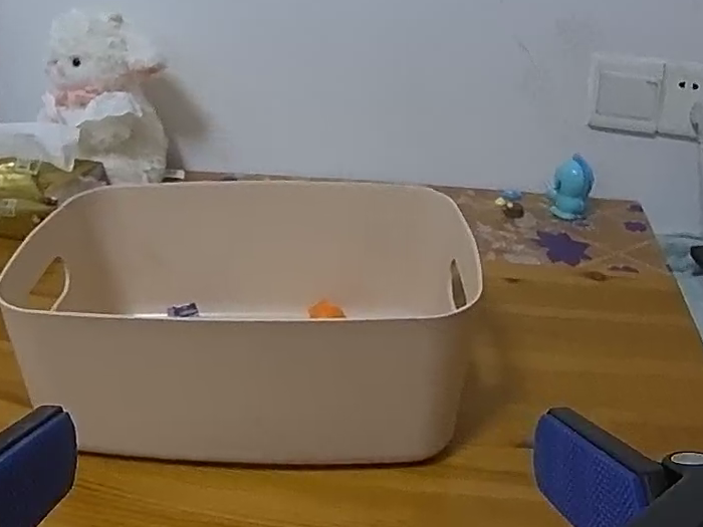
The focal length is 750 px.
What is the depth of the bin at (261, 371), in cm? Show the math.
Real span: about 26.2 cm
Edge pixels: (4, 323), (469, 323)
Span in the image = 469 - 4 = 465 px
Depth = focal length * real span / span in the image = 750 * 26.2 / 465 = 42.3 cm
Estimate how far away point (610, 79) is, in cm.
81.3
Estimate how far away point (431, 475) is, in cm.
45.4
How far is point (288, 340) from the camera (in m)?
0.397
